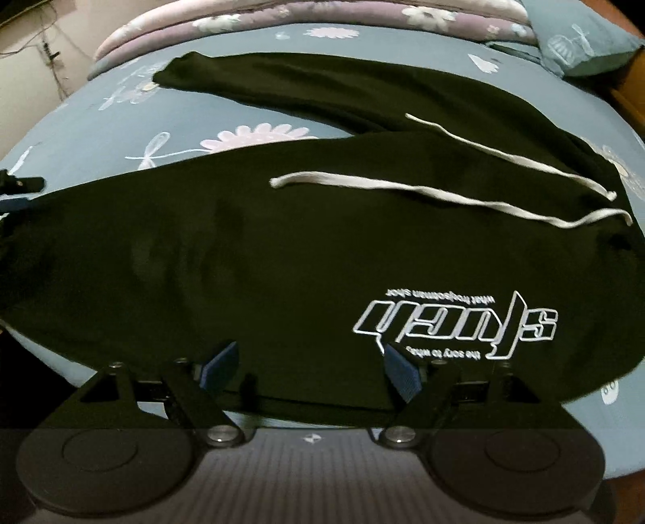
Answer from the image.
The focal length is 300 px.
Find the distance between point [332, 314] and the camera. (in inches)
I'd estimate 7.4in.

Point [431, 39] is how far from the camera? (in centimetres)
It's roughly 57.5cm from the lens.

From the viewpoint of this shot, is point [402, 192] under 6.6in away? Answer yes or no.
No.

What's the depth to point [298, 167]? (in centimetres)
Depth: 25.5cm.

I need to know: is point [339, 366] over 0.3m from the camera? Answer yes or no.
No.

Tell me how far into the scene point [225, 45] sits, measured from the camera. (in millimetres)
624mm from the camera.

